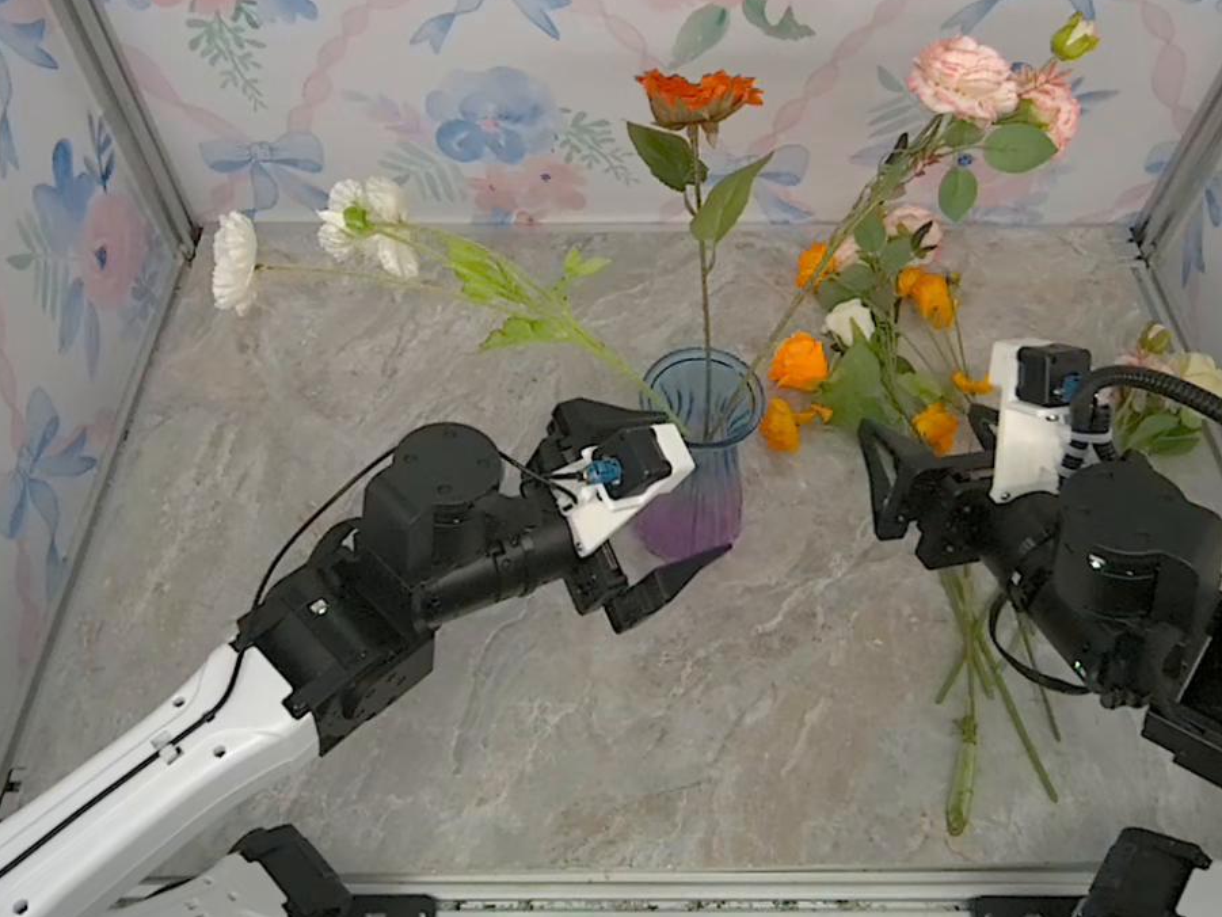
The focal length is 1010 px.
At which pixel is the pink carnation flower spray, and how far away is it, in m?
(970, 101), 0.703 m
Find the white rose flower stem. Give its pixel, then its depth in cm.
(838, 318), 110.6 cm
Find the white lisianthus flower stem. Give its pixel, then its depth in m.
(370, 239), 0.703 m
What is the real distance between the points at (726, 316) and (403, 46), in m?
0.458
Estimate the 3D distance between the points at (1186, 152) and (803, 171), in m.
0.432
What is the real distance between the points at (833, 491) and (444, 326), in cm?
46.3
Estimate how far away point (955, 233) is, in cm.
125.7
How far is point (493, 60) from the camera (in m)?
1.079
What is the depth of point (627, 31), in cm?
106.1
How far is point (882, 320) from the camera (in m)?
1.113
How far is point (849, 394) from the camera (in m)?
1.047
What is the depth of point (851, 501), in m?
1.008
